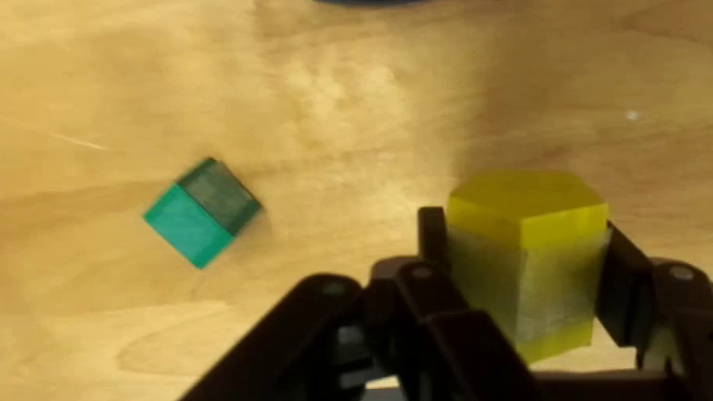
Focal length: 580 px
- camera distance difference the point at (22, 342) vs the point at (558, 147): 11.0 cm.
- the point at (246, 125) distance from lens: 29.6 cm.
- the point at (645, 98) depth value: 25.4 cm.
- the point at (261, 357) to the point at (558, 147) dist: 21.2 cm.
- the point at (538, 249) z distance from camera: 13.3 cm.
- measured distance the point at (538, 249) to the point at (22, 342): 35.9 cm.
